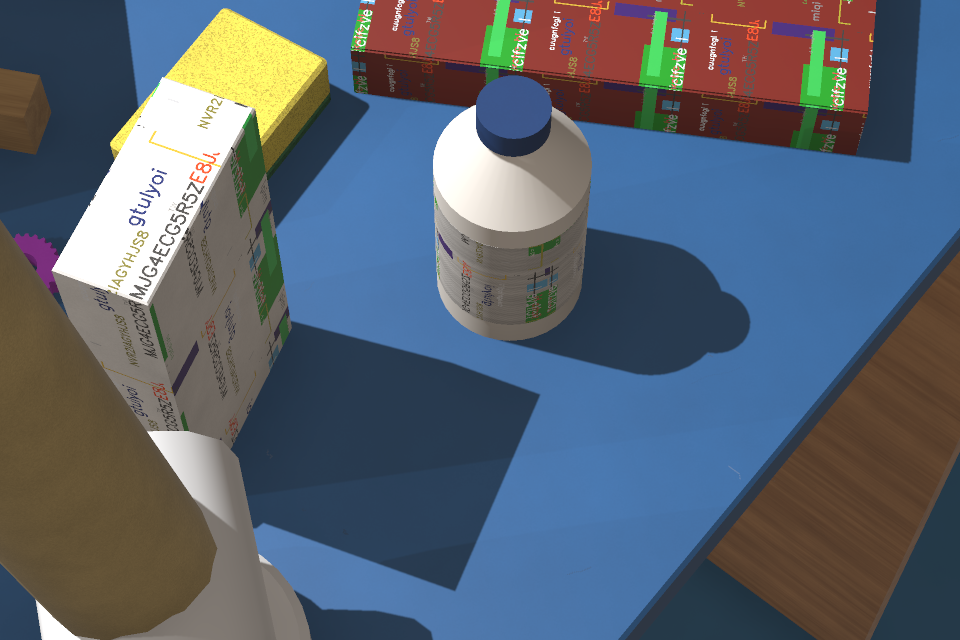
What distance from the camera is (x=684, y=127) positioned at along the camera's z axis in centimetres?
98.3

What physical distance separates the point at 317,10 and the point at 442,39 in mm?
82

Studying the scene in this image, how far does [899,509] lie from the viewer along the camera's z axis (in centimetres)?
153.8

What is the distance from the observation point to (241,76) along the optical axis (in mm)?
964

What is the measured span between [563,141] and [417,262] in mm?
127

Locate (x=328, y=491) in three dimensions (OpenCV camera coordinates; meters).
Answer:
(-0.065, 0.073, 0.902)

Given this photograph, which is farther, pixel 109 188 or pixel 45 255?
pixel 45 255

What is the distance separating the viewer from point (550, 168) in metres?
0.847

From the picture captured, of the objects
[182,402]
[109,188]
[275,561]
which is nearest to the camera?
[109,188]

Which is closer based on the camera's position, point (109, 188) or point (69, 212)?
point (109, 188)

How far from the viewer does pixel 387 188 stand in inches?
38.34

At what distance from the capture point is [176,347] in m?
0.792

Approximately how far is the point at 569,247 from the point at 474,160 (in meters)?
0.064

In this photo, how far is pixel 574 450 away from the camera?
911mm

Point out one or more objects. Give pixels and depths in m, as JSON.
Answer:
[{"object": "box", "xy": [182, 266], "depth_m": 0.767}]

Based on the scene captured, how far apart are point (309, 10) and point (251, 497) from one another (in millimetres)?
256

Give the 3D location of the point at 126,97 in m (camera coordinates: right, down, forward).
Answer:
(-0.167, -0.105, 0.998)

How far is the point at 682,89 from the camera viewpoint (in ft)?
3.145
